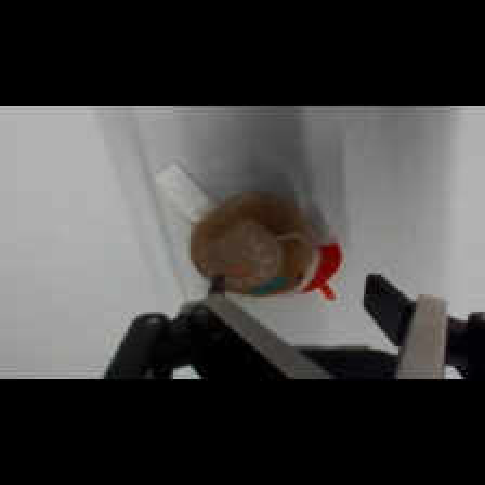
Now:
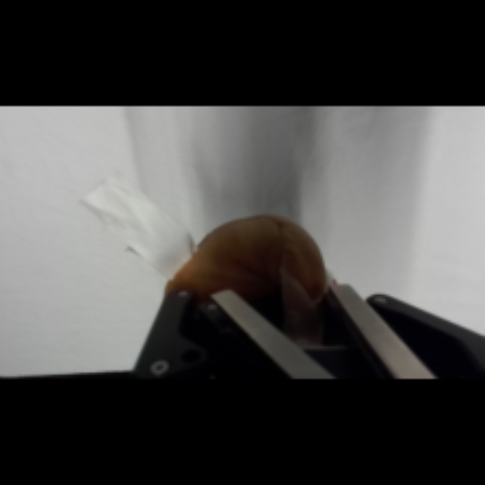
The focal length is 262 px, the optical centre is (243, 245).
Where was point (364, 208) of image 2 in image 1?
[458, 204]
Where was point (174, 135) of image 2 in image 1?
[208, 138]
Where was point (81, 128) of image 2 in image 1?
[92, 143]
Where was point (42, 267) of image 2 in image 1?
[60, 313]
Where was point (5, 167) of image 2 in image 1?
[6, 201]
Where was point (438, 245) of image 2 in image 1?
out of view
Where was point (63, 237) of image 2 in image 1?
[82, 276]
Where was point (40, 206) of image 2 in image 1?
[51, 243]
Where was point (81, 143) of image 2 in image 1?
[94, 162]
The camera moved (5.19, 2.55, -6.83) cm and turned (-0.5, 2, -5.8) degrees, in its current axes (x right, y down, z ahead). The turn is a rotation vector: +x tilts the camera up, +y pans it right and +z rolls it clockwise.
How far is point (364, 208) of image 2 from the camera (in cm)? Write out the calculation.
In image 1: (458, 204)
Lens distortion: small
With the camera's turn undone = (458, 204) rotated by (0.5, -2, 5.8) degrees = (446, 224)
Parallax in x = 446 − 364 = 82 px
Pixels from centre = 446 − 243 = 203 px
Depth = (focal length × move right − pixels from centre × move ahead) / parallax = (262 × 5.19 − 203 × (-6.83)) / 82 = (1359.78 − (-1386.49)) / 82 = 2746.27 / 82 = 33.5 cm
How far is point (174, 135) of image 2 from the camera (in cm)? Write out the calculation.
In image 1: (208, 138)
Lens distortion: small
With the camera's turn undone = (208, 138) rotated by (0.5, -2, 5.8) degrees = (210, 131)
Parallax in x = 210 − 174 = 36 px
Pixels from centre = 210 − 243 = -33 px
Depth = (focal length × move right − pixels from centre × move ahead) / parallax = (262 × 5.19 − (-33) × (-6.83)) / 36 = (1359.78 − 225.39) / 36 = 1134.39 / 36 = 31.5 cm
